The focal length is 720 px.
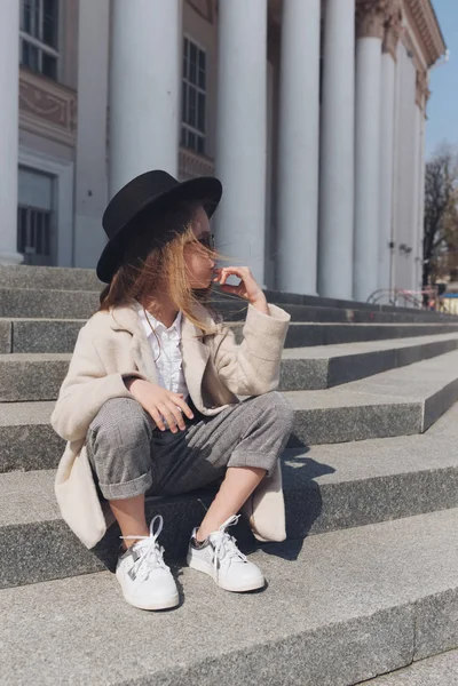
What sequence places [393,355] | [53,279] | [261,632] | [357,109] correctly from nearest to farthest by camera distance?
[261,632]
[53,279]
[393,355]
[357,109]

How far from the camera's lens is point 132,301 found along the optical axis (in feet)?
7.77

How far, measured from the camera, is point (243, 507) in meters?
2.40

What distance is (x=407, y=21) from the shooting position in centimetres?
2127

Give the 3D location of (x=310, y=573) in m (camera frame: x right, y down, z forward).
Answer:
(0.26, 0.74, 2.33)

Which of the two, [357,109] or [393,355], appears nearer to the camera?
[393,355]

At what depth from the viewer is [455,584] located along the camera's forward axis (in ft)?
7.56

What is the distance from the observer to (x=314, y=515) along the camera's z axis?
272 cm

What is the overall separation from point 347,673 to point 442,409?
3.16m

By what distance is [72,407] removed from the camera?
2.09 metres

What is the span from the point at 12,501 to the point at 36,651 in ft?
2.30

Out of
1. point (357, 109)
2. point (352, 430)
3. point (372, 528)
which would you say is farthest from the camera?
point (357, 109)

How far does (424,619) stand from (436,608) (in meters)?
0.07

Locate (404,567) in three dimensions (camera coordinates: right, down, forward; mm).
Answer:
(588, 753, 2424)

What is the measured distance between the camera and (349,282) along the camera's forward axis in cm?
1392

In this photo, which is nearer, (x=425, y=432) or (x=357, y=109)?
(x=425, y=432)

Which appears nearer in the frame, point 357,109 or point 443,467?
point 443,467

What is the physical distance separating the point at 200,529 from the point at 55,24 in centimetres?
1102

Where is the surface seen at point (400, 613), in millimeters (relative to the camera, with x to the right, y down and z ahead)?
(502, 795, 2125)

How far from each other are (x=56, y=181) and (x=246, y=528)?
988 cm

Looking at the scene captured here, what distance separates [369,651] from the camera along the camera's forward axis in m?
2.04

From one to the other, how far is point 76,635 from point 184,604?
35 centimetres

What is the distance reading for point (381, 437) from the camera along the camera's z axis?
3799 millimetres
